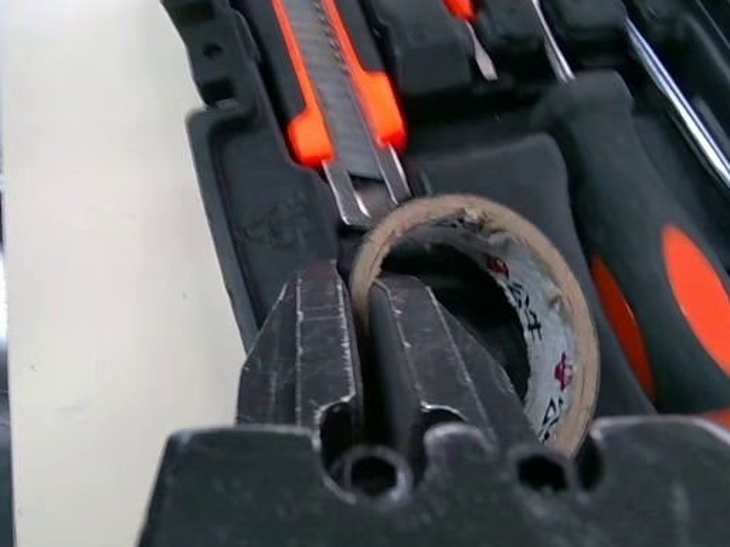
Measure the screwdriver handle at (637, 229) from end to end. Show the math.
Actual size ≈ 8.0 cm
Opposite edges: (568, 82), (721, 407)
Size in the image = √((721 - 568)² + (407 - 82)²) = 359 px
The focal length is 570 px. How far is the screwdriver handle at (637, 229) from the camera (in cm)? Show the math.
Distance from the camera = focal length · actual size / size in the image = 570 · 8.0 / 359 = 12.7 cm
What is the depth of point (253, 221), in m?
0.127
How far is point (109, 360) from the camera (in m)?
0.141
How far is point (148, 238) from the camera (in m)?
0.154
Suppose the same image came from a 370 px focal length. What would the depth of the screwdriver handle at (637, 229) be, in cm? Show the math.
Distance from the camera = focal length · actual size / size in the image = 370 · 8.0 / 359 = 8.2 cm
